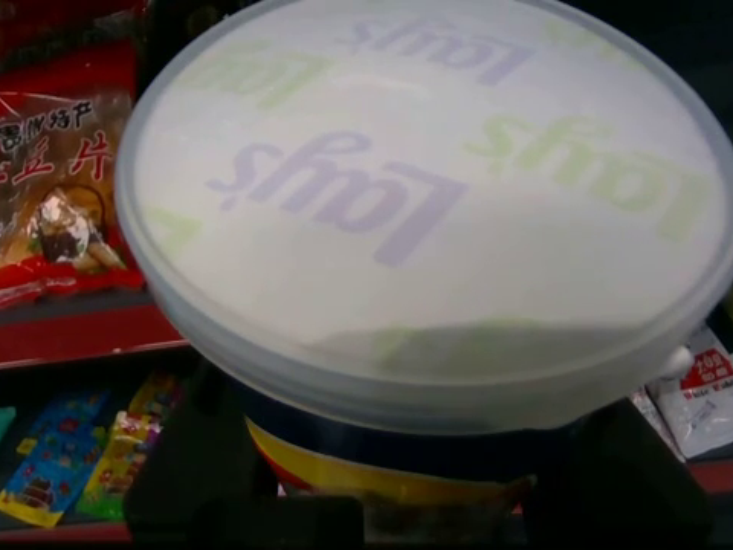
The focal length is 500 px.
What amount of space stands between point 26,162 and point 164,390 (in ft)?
1.594

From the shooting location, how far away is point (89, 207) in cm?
41.3

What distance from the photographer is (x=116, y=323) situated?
1.285 ft

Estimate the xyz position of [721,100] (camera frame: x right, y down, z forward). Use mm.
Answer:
(360, -177, 509)

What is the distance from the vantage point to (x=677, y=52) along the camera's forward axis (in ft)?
1.853

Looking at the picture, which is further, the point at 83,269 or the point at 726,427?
the point at 726,427

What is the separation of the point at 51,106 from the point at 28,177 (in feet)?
0.264

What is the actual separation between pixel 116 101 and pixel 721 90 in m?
0.607

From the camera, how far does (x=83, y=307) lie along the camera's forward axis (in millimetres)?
401

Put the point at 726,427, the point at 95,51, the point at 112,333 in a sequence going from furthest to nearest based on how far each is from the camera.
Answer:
1. the point at 726,427
2. the point at 95,51
3. the point at 112,333

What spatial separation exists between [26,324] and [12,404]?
1.964 feet

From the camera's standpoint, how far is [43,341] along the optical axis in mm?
401

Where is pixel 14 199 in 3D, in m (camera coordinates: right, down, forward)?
(-0.313, -0.067, 0.427)

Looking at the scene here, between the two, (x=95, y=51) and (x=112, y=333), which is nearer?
(x=112, y=333)

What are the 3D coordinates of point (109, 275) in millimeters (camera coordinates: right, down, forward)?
(-215, 1, 405)

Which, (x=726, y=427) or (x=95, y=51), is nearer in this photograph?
(x=95, y=51)

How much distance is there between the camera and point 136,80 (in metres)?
0.487

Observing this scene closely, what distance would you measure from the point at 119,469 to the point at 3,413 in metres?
0.305

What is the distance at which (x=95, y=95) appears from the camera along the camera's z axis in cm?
46.3

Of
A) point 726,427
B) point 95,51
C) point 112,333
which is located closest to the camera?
point 112,333

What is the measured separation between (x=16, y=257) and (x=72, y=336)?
0.298 ft

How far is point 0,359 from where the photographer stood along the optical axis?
1.335 feet

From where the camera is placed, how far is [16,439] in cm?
80.4
